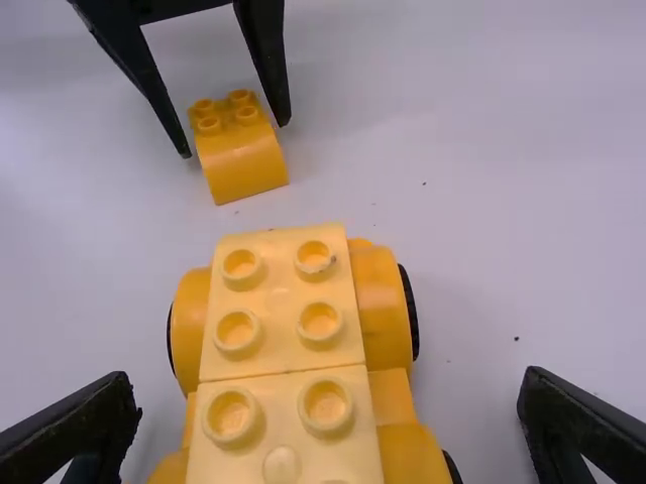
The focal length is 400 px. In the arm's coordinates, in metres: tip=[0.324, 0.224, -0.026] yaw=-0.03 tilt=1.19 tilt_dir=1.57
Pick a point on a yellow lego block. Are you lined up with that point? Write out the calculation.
Yellow lego block: pixel (236, 143)
Spot straight below the gripper: (327, 391)
Gap right in the picture ≈ -0.036 m
Gap up in the picture ≈ 0.101 m
Picture right, in the arm's axes = (cos(yaw), sin(yaw)) = (cos(-0.03), sin(-0.03)) = (1.000, -0.030)
Picture up, in the arm's axes = (-sin(yaw), cos(yaw)) = (0.030, 1.000)
Move = gap right × picture right + gap up × picture up = -0.036 × (1.000, -0.030) + 0.101 × (0.030, 1.000) = (-0.033, 0.102) m
Target = tip + move = (0.324, 0.224) + (-0.033, 0.102) = (0.291, 0.326) m
Distance to move = √((-0.033)² + 0.102²) = 0.107 m
Lined up (within 0.02 m)? 0.107 ≥ 0.02, so no
